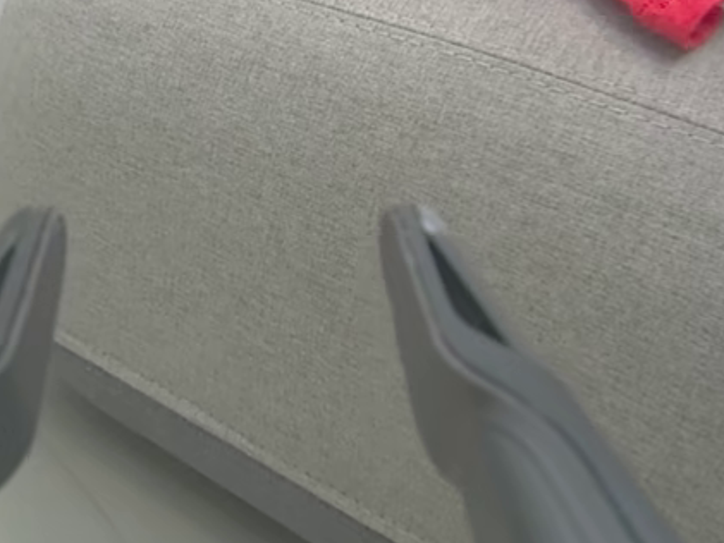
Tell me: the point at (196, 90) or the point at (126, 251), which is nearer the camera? The point at (196, 90)
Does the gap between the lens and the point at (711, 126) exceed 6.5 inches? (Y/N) Y
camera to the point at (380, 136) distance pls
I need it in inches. 12.2 inches
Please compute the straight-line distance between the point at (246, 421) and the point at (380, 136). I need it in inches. 6.6 inches
